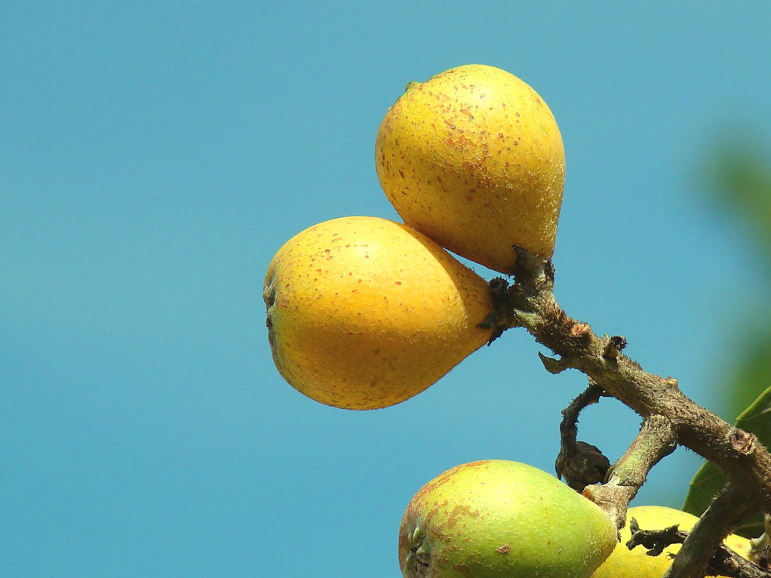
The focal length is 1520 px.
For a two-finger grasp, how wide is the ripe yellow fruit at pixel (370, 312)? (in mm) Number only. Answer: 37
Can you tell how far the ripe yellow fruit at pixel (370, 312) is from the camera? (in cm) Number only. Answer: 28.8
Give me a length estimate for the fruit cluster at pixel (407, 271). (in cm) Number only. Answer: 7.4
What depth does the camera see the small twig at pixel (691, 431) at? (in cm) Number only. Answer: 29.9
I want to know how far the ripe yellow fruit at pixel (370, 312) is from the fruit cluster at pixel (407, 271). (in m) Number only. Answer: 0.012
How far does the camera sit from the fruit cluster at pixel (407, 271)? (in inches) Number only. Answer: 11.6
